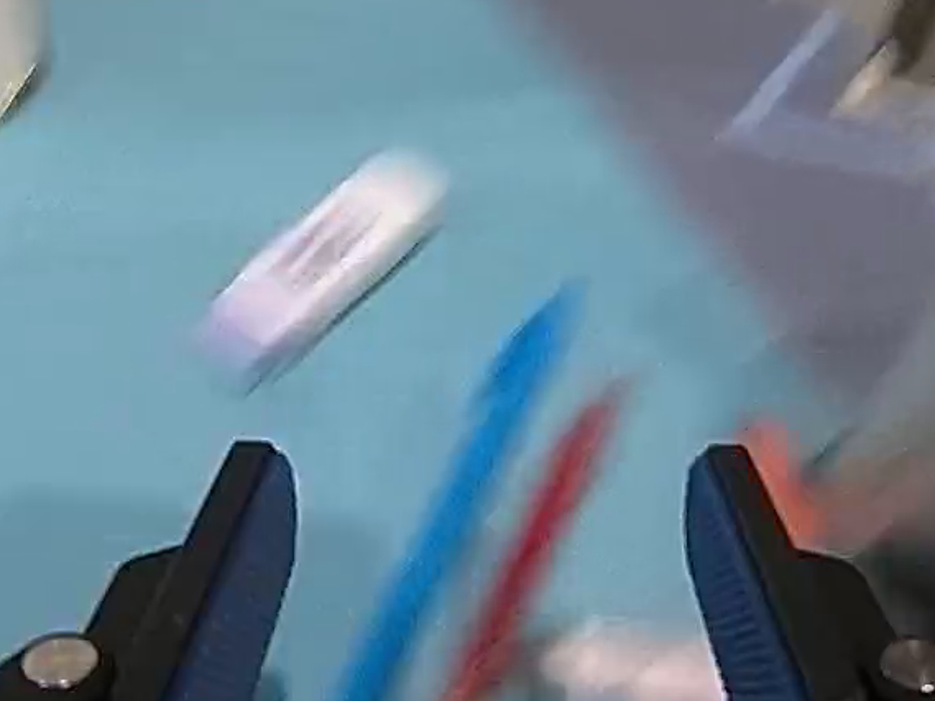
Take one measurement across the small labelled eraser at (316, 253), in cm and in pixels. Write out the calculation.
Actual size ≈ 2.8 cm
Edge pixels: (291, 225), (359, 300)
Size in the image = sqrt((359 - 291)^2 + (300 - 225)^2) = 101 px
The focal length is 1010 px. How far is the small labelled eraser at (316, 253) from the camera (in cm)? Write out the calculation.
Depth = focal length * actual size / size in the image = 1010 * 2.8 / 101 = 28.0 cm
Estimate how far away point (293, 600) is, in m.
0.21
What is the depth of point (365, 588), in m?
0.21
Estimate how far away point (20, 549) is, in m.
0.20
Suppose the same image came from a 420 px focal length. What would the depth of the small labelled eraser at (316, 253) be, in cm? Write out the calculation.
Depth = focal length * actual size / size in the image = 420 * 2.8 / 101 = 11.6 cm
